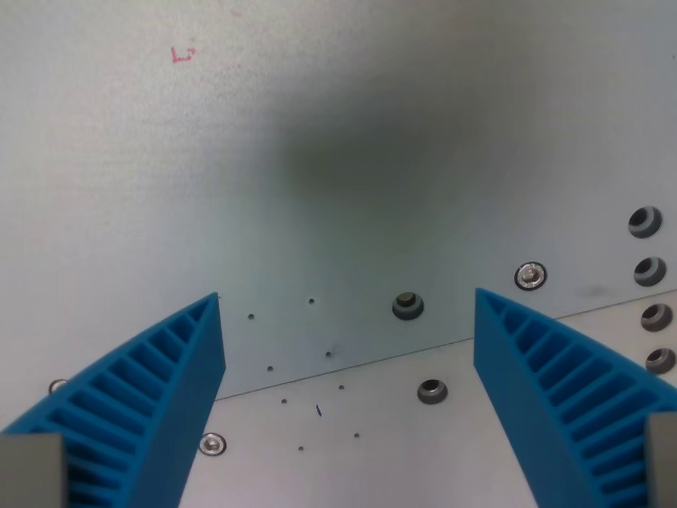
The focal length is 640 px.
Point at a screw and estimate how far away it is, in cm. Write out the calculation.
Location: (530, 276)
Edges: (515, 276), (546, 276)
Size in the image = 546 - 515 = 31 px
Physical size ≈ 1.7 cm
Distance = focal length × physical size / size in the image = 640 × 1.7 / 31 = 35.1 cm
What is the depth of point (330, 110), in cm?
32.3
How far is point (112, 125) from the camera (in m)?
0.324
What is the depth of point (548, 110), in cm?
32.5
